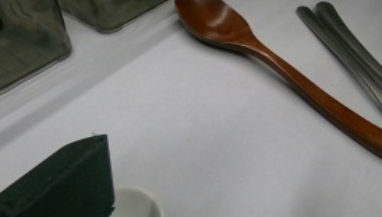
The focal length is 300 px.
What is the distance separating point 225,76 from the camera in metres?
0.194

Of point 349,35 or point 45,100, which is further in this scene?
point 349,35

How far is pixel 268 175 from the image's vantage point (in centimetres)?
14.4

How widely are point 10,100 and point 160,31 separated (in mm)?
104

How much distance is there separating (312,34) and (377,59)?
0.168 feet

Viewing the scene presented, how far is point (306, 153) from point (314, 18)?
0.134 metres

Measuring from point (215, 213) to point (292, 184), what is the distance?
0.133 ft

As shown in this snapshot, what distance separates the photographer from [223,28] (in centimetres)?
20.9

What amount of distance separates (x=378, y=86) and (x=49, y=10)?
0.203m

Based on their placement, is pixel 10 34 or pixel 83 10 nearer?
pixel 10 34

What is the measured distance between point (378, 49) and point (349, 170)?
123mm

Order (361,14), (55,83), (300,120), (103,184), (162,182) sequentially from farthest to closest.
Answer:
(361,14), (55,83), (300,120), (162,182), (103,184)

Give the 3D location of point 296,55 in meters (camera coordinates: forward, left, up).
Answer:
(0.211, -0.075, 0.038)

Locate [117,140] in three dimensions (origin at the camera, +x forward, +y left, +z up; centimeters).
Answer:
(16.0, 3.7, -1.7)

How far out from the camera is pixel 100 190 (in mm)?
82

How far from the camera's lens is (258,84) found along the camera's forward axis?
0.620 feet

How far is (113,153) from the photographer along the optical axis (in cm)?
15.5

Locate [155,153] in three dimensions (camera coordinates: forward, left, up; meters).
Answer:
(0.154, 0.017, -0.023)

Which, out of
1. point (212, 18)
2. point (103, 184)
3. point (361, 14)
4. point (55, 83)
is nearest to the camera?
point (103, 184)

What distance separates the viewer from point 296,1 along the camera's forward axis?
26.2 cm

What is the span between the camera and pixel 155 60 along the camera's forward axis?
204mm

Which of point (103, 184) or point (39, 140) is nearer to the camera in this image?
point (103, 184)

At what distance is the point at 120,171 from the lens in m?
0.147
